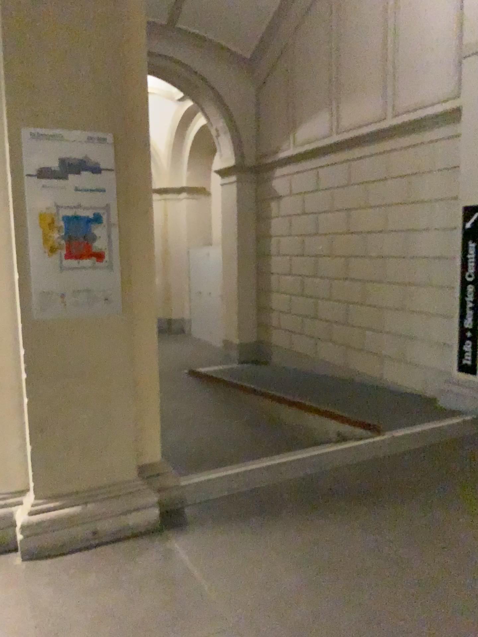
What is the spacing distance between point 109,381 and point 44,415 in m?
0.36

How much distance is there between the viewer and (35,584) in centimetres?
244

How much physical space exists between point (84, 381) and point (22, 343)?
0.37 meters

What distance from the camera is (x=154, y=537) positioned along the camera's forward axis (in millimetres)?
2818

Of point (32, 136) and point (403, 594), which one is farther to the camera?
point (32, 136)

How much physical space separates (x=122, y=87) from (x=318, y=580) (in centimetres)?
261

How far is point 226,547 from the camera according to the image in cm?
271

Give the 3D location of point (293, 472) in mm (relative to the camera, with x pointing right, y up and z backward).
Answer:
(355, -1032, -3541)

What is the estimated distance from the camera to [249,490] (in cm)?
330

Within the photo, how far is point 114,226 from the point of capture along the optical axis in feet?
9.09

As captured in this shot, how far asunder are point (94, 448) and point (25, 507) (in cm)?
43

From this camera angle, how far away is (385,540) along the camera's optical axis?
275cm

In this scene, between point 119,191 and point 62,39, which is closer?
point 62,39

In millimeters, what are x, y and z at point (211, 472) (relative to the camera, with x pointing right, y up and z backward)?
(-179, -985, -3381)

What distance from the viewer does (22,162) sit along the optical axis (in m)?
2.50

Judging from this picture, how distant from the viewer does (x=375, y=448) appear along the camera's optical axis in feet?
12.8

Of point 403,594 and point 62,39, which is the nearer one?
point 403,594

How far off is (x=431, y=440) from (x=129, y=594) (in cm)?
255

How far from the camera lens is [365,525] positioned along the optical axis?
2.90 metres

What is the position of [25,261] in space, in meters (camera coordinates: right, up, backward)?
(-1.03, 0.26, -2.56)

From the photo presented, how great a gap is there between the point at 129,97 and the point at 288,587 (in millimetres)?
2542

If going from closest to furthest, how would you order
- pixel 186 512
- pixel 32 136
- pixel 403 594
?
pixel 403 594
pixel 32 136
pixel 186 512

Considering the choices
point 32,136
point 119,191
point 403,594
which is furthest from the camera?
point 119,191
